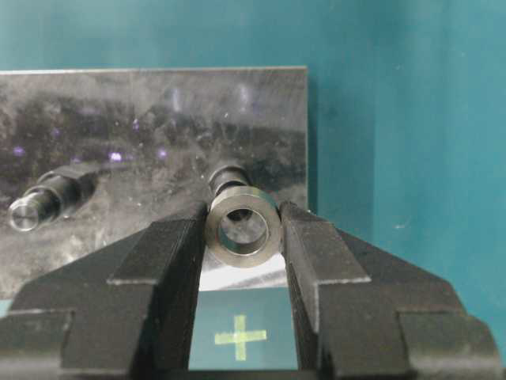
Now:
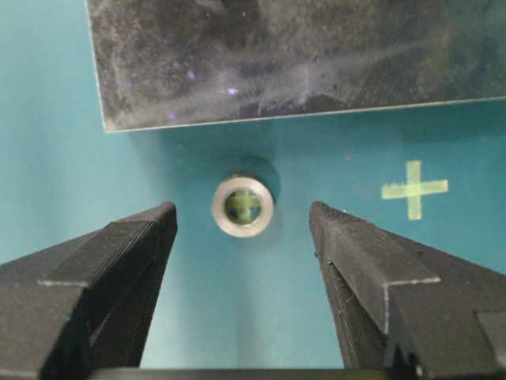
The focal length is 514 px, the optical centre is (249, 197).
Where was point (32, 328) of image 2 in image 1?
on the gripper
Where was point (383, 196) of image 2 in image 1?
[215, 342]
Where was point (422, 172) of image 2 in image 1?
[246, 324]
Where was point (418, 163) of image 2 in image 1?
[243, 317]
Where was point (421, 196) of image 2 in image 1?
[246, 342]
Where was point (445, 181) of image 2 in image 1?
[264, 331]
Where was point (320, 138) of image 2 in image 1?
hidden
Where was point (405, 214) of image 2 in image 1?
[233, 356]
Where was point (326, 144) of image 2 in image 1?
hidden
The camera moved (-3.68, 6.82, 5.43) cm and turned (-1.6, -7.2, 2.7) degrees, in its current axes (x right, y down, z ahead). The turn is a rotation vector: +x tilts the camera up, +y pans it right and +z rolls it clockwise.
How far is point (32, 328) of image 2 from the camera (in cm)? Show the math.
Same point in image 1: it moves with the camera, so can't triangulate
Estimated depth ≈ 7.9 cm
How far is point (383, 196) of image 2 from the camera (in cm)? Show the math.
Same point in image 1: (215, 342)
Lens distortion: small
Corrected for the turn = (215, 342) rotated by (1.6, 7.2, -2.7) degrees = (286, 327)
Disparity in y = 327 − 196 = 131 px
Pixels from centre = 327 − 197 = 130 px
Depth = (focal length × move down − pixels from centre × move ahead) / disparity = (514 × 6.82 − 130 × 5.43) / 131 = (3505.48 − 705.9) / 131 = 2799.58 / 131 = 21.4 cm
